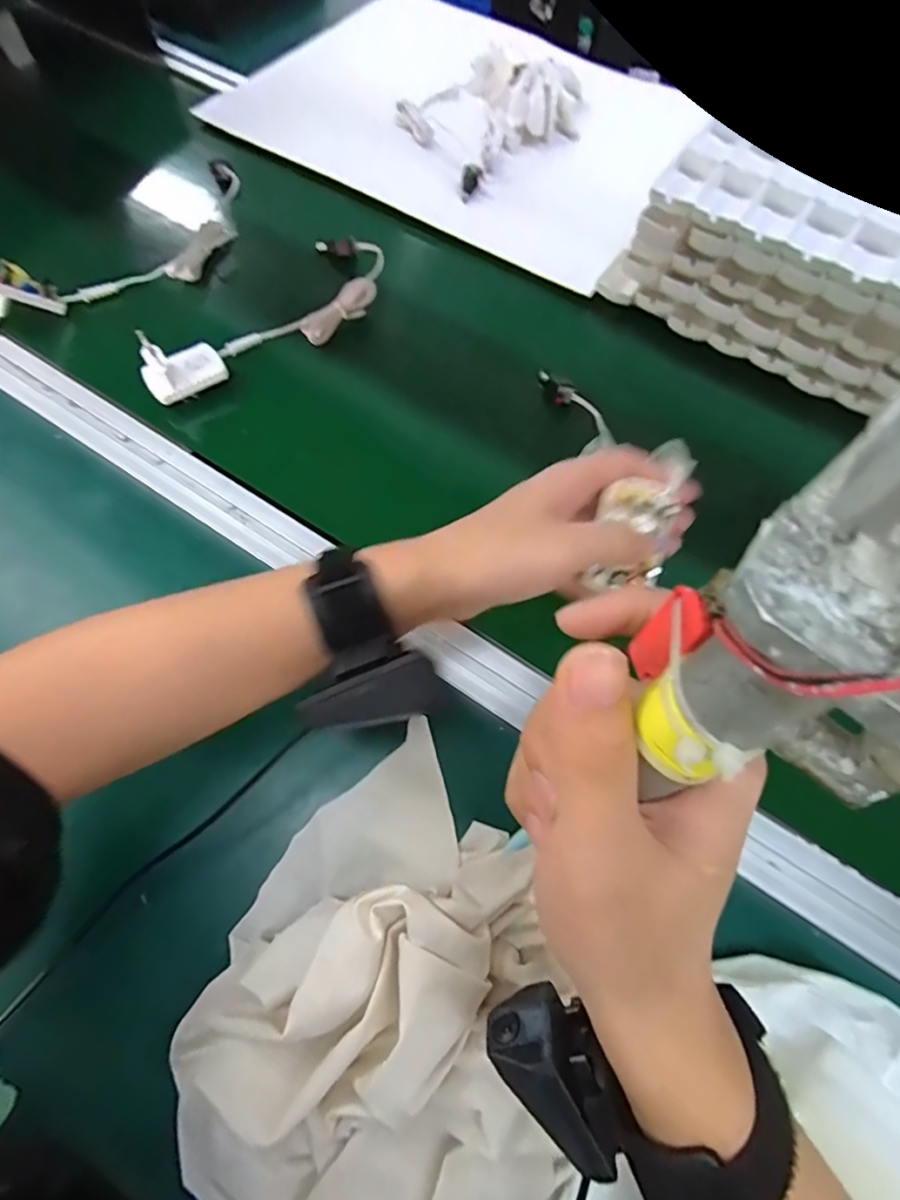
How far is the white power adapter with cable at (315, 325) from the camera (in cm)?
47.8
